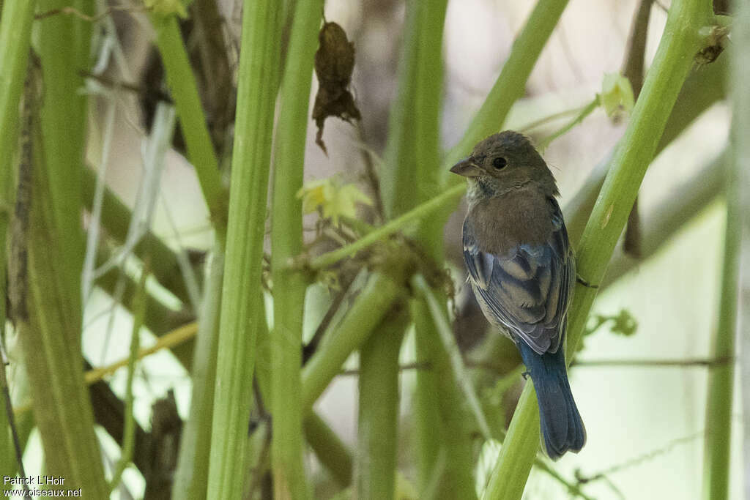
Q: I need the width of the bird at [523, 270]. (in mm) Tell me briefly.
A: I'd estimate 43 millimetres.
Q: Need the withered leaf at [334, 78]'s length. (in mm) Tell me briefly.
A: I make the withered leaf at [334, 78] about 48 millimetres.
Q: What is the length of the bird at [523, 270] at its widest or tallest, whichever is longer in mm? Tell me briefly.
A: I'd guess 130 millimetres.
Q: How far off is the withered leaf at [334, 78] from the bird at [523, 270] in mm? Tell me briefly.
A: It comes to 108 millimetres.
